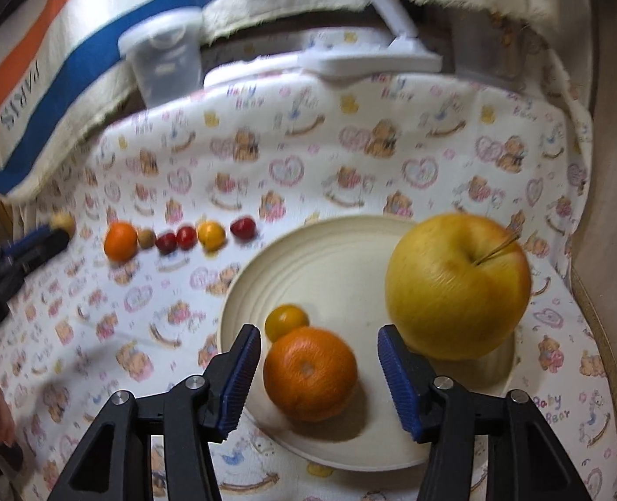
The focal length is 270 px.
The large yellow apple at [458, 285] and the spot at pixel [162, 407]: which one is nearer to the camera? Use a full sentence.
When the large yellow apple at [458, 285] and the spot at pixel [162, 407] are compared by distance to the camera, the closer is the spot at pixel [162, 407].
The cream plate at [333, 254] is it farther from camera than the small yellow-orange fruit at [287, 322]? (Y/N)
Y
From this vantage point, how far off is the spot at pixel [394, 459] (centimeters)? Use a full sentence.
In camera coordinates, the spot at pixel [394, 459] has a depth of 9.5 centimetres.
Depth of the spot at pixel [276, 247] from the viewer (centimeters)? Use a full sentence.
The depth of the spot at pixel [276, 247] is 21.7 centimetres.
is the camera less than 6 centimetres away from the spot at pixel [403, 484]
(Y/N)
N
What's the distance to the spot at pixel [175, 288] from the camera position (centimeters)? Use a full sentence.
Looking through the camera, the spot at pixel [175, 288] is about 23.0 centimetres away.
I want to know how far the large yellow apple at [458, 285] is from the spot at pixel [403, 484]. In centimeters, please. Use a full sentence.
As the crow flies, the large yellow apple at [458, 285] to the spot at pixel [403, 484] is 11.1 centimetres.
How far is the spot at pixel [329, 346] from me, looking through this camera (centimeters)? Use a full sentence.
The depth of the spot at pixel [329, 346] is 12.6 centimetres.
